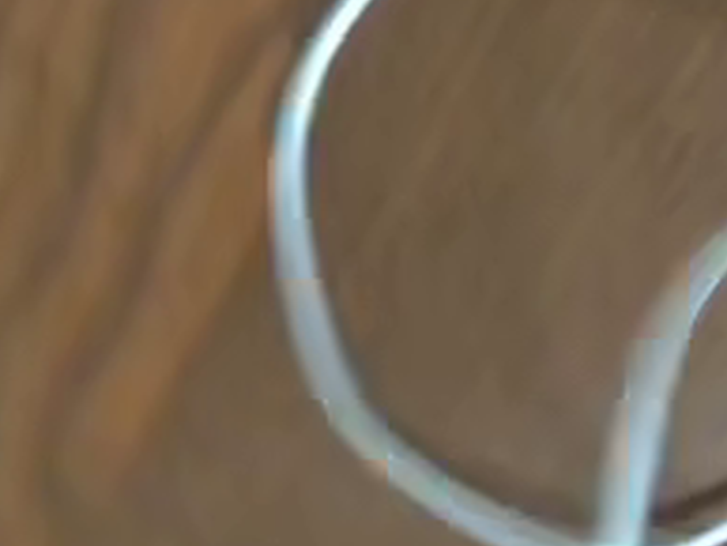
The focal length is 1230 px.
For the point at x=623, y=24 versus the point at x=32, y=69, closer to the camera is the point at x=623, y=24.
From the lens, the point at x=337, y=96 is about 9.3 inches away.
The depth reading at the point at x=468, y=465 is 9.6 inches.
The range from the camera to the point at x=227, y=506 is 10.5 inches.
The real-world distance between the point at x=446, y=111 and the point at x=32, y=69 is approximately 3.6 inches.
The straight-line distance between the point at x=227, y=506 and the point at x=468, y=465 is 2.2 inches.
